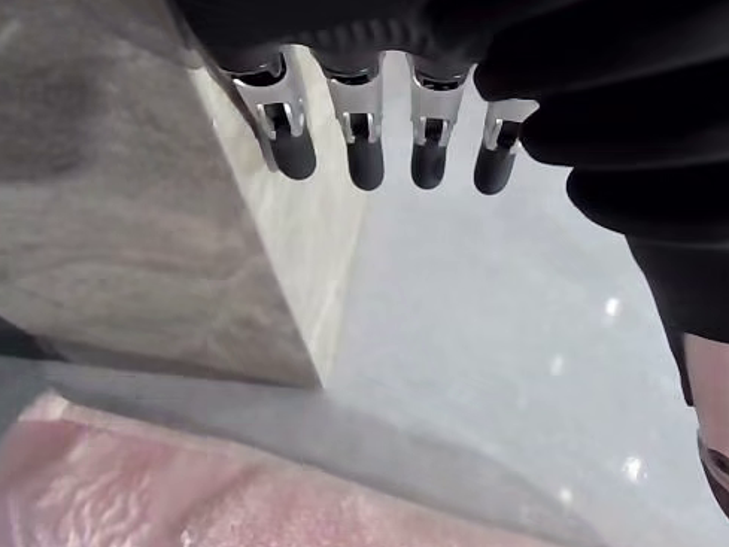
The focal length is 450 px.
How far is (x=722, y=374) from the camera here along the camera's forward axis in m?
0.077

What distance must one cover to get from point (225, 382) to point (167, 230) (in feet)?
0.760

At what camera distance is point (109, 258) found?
0.253 metres

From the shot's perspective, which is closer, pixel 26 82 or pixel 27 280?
pixel 26 82

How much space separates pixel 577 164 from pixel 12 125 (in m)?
0.194

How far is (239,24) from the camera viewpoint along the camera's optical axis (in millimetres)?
84

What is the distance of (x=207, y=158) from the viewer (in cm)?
17.9

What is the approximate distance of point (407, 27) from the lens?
73 millimetres

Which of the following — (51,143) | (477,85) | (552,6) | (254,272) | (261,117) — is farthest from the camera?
(254,272)

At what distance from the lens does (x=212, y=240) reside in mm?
229

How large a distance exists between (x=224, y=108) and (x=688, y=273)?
0.501 feet

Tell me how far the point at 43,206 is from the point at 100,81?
0.091 meters

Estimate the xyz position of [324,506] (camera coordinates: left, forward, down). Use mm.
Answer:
(26, 311, 157)

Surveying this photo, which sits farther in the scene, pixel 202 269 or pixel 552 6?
pixel 202 269

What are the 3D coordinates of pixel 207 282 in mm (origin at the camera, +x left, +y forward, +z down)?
(88, 267, 5)

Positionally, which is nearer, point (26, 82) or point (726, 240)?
point (726, 240)

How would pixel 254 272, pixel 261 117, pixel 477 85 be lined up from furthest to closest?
pixel 254 272 → pixel 261 117 → pixel 477 85

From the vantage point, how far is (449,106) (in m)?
0.141

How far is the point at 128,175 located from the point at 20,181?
0.048m

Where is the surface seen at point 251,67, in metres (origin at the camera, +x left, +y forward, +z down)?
(0.025, 0.103, -0.046)

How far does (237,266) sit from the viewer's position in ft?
0.814

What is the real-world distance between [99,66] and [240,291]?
5.80 inches

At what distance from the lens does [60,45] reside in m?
0.144
